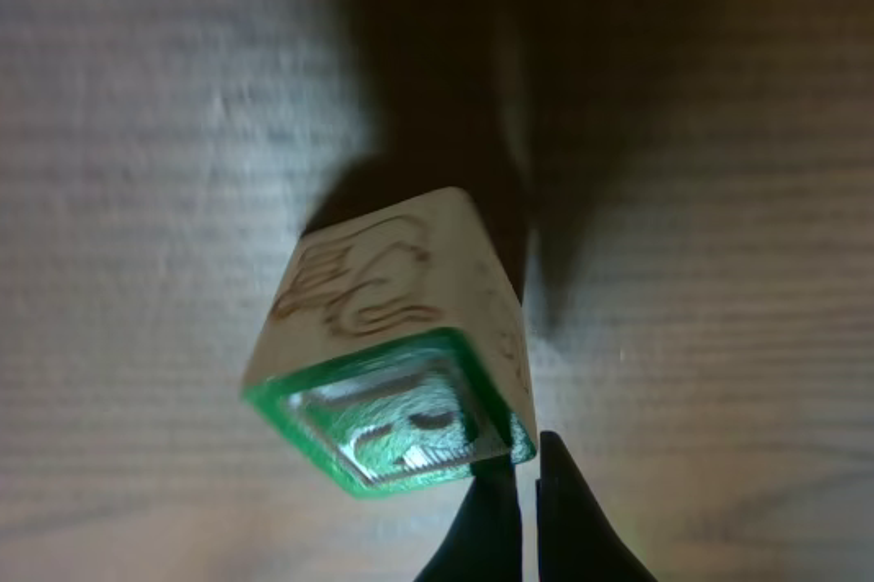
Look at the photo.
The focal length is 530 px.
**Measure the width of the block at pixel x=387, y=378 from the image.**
About 4.3cm.

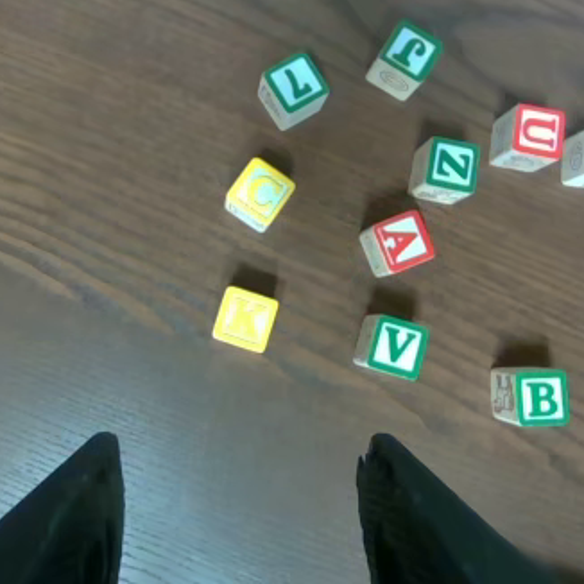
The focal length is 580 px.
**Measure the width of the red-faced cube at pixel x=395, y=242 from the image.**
About 3.8cm.

